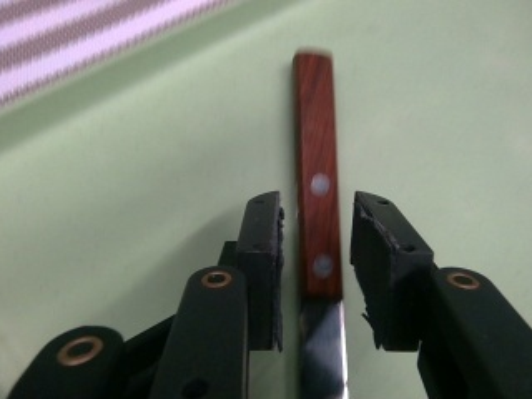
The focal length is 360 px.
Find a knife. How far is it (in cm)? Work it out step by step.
Pixel: (323, 354)
Opposite edges: (300, 226), (338, 224)
Size in pixels = sqrt((338 - 300)**2 + (226 - 224)**2) = 38 px
Real size ~ 1.0 cm
Distance = focal length * real size / size in pixels = 360 * 1.0 / 38 = 9.5 cm
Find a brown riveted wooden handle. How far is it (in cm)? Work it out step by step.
Pixel: (318, 211)
Opposite edges: (298, 177), (336, 175)
Size in pixels = sqrt((336 - 298)**2 + (177 - 175)**2) = 38 px
Real size ~ 1.1 cm
Distance = focal length * real size / size in pixels = 360 * 1.1 / 38 = 10.4 cm
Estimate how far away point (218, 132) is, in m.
0.14
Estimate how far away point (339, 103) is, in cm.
15.1
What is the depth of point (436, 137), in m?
0.15
